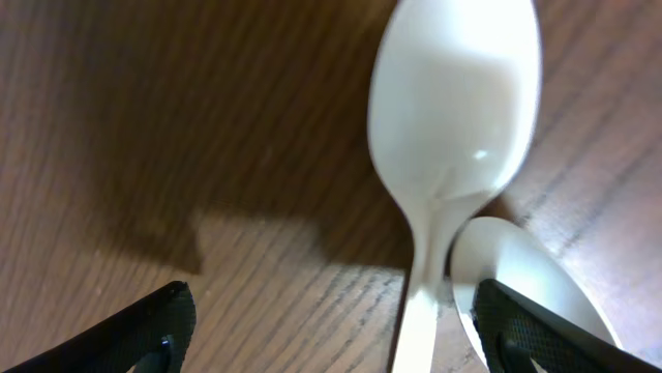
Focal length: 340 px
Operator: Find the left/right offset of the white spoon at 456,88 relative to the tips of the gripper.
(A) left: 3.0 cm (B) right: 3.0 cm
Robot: B
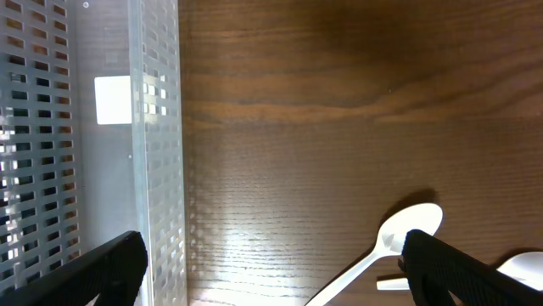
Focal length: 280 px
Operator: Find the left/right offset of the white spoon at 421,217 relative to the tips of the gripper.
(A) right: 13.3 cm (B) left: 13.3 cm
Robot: A
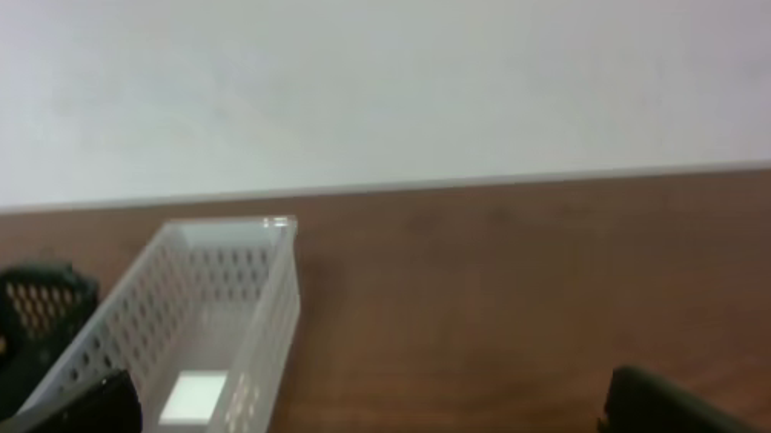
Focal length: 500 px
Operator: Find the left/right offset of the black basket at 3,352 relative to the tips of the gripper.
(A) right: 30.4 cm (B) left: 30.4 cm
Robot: B
